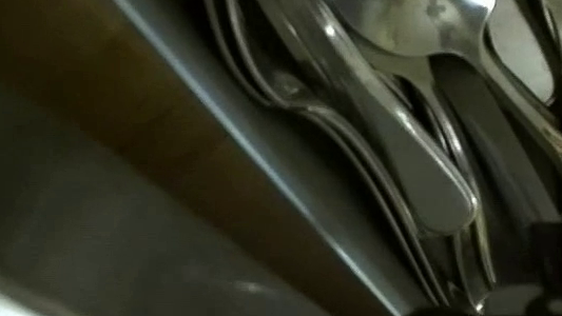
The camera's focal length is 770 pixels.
> What's the 3D distance the point at 380,72 to the point at 432,96?
Options: 42 mm | 21 mm | 5 mm | 10 mm
21 mm
> What is the distance between the point at 469,253 and the point at 398,188, measured point to point?
Options: 42 mm | 122 mm | 60 mm | 85 mm
60 mm
> How far away from the viewer does the point at 500,294 sit?
Options: 143 mm | 298 mm
298 mm
> does the point at 398,188 exceed 580 mm in distance from the camera
Options: No | Yes
No
> Is the point at 469,253 at a shallower depth than the point at 380,72?
Options: Yes | No
No
> Estimate the distance that separates the point at 173,95 and the point at 72,97.
Options: 28 mm | 58 mm
28 mm
> What's the camera's distance to the point at 72,97?
Options: 458 mm | 1673 mm | 240 mm | 876 mm
240 mm
